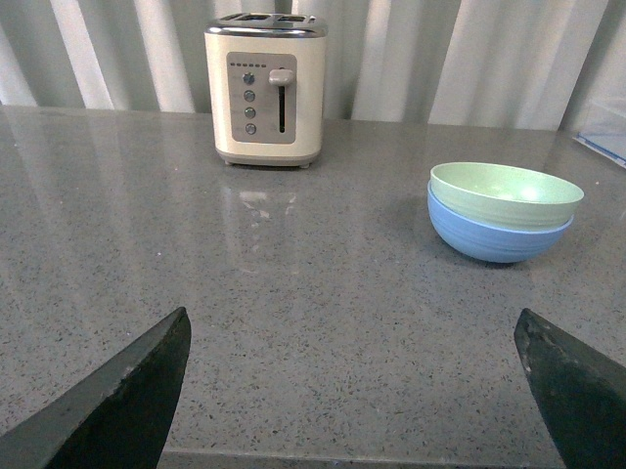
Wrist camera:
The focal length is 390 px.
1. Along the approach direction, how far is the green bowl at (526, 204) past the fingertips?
0.210 metres
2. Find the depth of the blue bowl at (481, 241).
0.346 metres
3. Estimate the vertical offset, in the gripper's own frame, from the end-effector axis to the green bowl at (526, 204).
0.063 metres down
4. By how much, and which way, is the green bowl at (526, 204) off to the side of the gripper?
0.165 metres right
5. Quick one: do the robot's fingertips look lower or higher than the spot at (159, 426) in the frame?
higher
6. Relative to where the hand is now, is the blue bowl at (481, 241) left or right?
right
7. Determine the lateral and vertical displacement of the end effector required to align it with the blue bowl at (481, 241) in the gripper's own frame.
0.142 metres right and 0.105 metres down
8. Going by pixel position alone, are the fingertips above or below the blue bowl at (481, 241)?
below
